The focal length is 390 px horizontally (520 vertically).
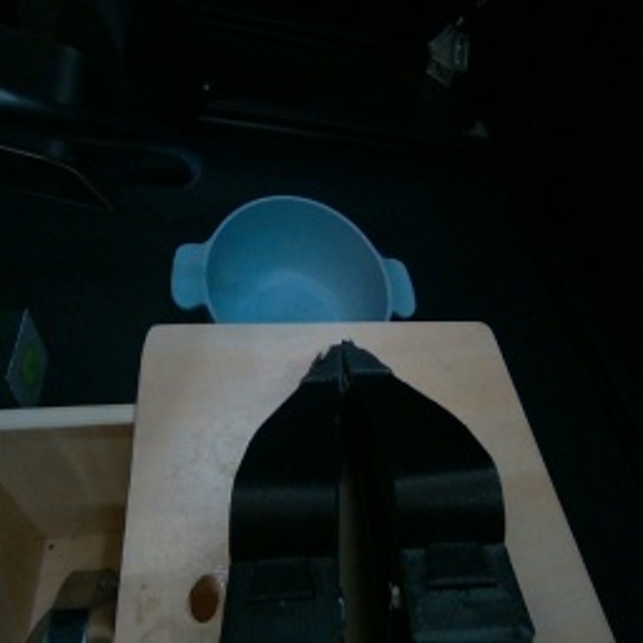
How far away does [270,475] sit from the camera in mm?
75

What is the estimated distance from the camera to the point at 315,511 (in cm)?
7.2

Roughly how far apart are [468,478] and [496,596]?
0.015m

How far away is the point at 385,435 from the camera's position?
8.6 centimetres

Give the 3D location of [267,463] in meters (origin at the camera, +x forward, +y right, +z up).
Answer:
(0.079, -0.010, -0.021)

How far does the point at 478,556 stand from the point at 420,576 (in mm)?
11

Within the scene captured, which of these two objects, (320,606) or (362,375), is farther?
(362,375)

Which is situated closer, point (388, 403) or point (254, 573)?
point (254, 573)

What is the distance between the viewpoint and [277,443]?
85 mm

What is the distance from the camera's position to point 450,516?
71 mm

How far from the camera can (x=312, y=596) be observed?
6.8 cm

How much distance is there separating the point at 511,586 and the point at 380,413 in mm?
38

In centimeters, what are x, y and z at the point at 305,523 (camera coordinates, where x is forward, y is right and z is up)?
(7.1, -0.3, -2.7)

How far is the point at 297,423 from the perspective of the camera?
0.092m

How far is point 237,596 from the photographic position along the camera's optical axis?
6.8cm
